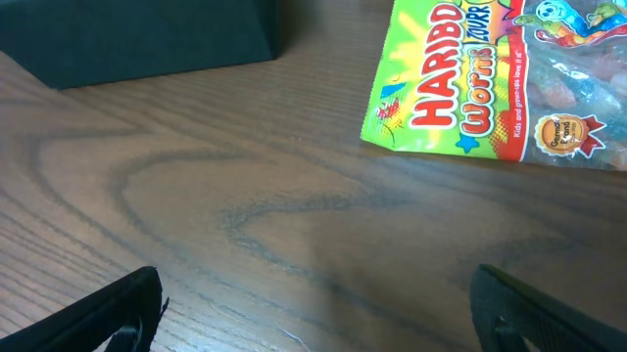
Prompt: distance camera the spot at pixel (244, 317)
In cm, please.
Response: 17.1 cm

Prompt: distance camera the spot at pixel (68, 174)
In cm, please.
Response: 23.5 cm

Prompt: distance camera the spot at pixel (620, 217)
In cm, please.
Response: 16.2 cm

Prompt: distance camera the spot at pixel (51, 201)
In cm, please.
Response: 22.6 cm

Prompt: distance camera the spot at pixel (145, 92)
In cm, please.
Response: 25.9 cm

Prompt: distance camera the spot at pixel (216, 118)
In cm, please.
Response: 23.5 cm

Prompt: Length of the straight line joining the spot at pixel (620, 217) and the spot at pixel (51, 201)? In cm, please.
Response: 35.1 cm

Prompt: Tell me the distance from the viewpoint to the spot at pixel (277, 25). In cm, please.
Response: 25.3 cm

